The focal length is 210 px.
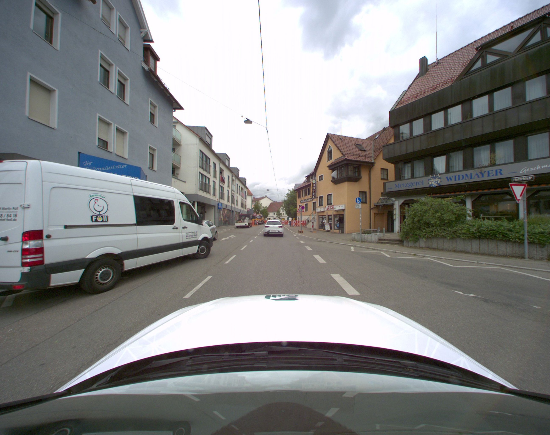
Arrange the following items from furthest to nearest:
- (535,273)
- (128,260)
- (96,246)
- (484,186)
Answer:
(484,186) → (535,273) → (128,260) → (96,246)

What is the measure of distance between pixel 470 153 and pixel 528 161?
2589mm

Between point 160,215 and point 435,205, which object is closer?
point 160,215

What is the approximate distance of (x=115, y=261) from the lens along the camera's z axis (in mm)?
4663

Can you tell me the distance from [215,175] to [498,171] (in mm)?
29940

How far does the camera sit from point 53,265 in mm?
3604

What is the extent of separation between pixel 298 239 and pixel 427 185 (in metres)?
9.27

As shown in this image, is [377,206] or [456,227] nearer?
[456,227]

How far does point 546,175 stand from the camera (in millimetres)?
9635

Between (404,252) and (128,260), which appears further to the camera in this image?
(404,252)

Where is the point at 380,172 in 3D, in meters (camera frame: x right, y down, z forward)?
(11.40, -4.82, 22.96)

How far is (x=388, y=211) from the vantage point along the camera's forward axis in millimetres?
23108

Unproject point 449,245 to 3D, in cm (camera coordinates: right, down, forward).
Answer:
(821, 136, 989)

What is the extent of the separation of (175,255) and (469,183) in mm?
15431

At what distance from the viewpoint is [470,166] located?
12.2 meters

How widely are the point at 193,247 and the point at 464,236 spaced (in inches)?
454

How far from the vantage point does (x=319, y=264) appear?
6.83m

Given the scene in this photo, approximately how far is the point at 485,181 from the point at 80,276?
673 inches

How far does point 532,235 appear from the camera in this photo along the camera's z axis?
7.75 m

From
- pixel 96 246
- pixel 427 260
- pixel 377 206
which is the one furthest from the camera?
pixel 377 206

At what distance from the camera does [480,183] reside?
37.6ft

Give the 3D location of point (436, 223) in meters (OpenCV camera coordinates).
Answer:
(7.66, 0.36, 9.99)

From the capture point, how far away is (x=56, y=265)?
3627mm
